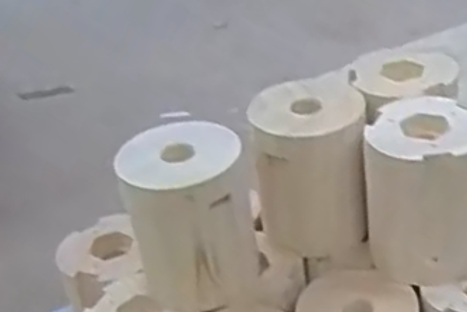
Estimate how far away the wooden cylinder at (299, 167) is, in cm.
58.9
